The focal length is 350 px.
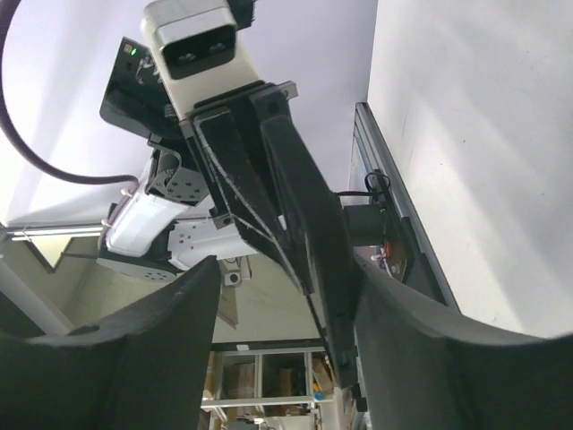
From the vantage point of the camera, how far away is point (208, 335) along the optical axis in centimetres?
12.0

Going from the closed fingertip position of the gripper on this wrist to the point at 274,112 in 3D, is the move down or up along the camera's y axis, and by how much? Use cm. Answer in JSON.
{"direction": "up", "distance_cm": 8.3}

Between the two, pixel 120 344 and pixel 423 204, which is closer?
pixel 120 344

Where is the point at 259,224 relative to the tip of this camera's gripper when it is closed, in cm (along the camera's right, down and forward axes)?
(-1.7, -1.4, 8.2)

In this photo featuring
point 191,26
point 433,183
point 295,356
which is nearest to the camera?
point 191,26

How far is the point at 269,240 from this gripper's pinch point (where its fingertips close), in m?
0.085

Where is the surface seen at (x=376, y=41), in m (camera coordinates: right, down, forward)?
(0.142, -0.285, 0.555)

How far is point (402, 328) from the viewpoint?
0.076 meters

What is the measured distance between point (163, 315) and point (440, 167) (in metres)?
0.323

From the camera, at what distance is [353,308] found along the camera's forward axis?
0.420 feet

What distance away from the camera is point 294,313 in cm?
293.8

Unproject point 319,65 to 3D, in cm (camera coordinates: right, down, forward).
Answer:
(6.1, -29.5, 66.8)

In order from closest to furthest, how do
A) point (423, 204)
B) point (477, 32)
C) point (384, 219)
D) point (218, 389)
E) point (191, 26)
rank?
point (191, 26) < point (477, 32) < point (423, 204) < point (384, 219) < point (218, 389)

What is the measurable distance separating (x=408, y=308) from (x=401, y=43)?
436 millimetres

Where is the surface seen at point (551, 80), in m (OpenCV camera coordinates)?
(0.146, -0.077, 0.191)

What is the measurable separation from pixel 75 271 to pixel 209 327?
382.2cm

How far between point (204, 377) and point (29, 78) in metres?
0.770

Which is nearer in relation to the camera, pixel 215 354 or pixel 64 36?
pixel 64 36

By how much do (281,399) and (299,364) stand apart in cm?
32.7

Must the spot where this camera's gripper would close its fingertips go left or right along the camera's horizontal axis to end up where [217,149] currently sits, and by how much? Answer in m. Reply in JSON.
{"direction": "left", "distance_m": 0.040}

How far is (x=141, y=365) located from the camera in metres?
0.068

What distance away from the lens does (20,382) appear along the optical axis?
0.042m

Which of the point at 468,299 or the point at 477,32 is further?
the point at 468,299

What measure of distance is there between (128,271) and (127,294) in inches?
122.74

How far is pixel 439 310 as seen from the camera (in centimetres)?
8.5

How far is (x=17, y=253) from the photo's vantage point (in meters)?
2.599

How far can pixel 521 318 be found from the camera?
0.228m
